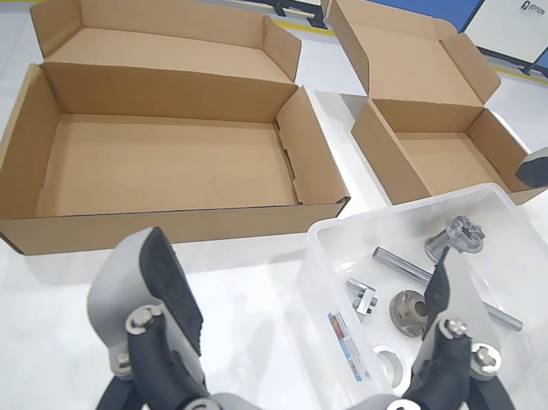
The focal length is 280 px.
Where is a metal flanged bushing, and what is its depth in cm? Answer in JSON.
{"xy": [409, 311], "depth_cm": 31.3}
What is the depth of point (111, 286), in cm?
8.5
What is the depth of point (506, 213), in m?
0.350
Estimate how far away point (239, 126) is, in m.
0.432
